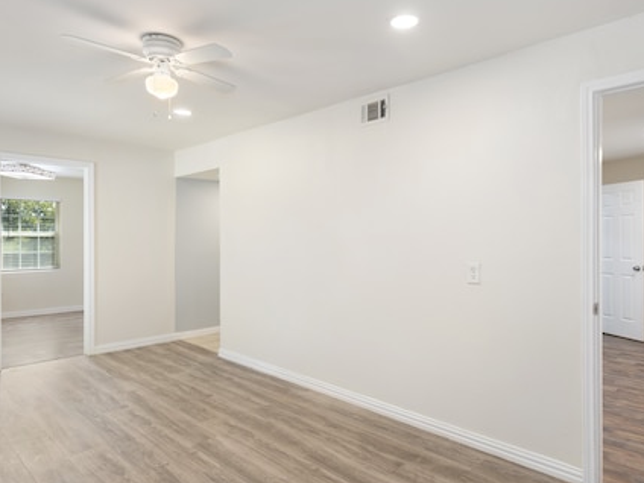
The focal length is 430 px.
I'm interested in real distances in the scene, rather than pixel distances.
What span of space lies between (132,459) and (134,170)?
3885 mm

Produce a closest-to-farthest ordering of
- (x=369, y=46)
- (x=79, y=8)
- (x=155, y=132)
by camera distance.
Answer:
(x=79, y=8) → (x=369, y=46) → (x=155, y=132)

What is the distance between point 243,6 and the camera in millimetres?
2224

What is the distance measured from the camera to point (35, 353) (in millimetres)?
5389

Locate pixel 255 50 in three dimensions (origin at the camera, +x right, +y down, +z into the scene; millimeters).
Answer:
(-413, -1208, 2749)

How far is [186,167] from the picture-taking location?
583 cm

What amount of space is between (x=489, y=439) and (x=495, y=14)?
8.29ft

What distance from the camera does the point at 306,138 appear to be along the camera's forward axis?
411cm

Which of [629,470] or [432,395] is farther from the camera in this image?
[432,395]

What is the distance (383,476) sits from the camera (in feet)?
8.20

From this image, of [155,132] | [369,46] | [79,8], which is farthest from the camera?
[155,132]

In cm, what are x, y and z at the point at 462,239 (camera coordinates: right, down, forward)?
(96, -2, 291)

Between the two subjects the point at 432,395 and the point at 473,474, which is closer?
the point at 473,474

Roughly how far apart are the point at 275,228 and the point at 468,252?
2178mm

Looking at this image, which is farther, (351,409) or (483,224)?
(351,409)

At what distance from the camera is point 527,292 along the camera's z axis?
103 inches

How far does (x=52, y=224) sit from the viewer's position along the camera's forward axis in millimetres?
8452

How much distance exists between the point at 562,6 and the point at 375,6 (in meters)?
0.94

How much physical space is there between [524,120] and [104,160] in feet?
15.7

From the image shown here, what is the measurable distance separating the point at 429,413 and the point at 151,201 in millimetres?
4446

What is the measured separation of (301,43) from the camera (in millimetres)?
2628

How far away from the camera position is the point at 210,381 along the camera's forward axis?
14.0ft

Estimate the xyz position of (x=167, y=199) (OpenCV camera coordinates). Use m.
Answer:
(-2.09, -0.57, 5.98)
